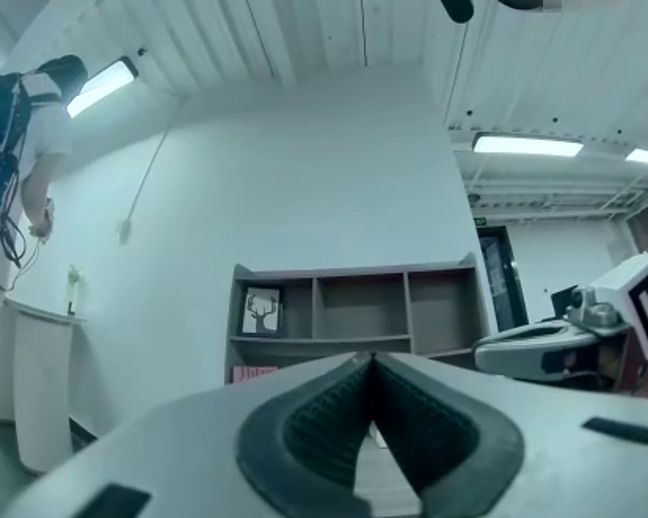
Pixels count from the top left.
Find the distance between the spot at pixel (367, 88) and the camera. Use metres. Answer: 1.3 metres
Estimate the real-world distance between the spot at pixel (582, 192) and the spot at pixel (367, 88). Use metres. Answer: 3.7 metres
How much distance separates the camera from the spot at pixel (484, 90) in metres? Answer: 1.4 metres
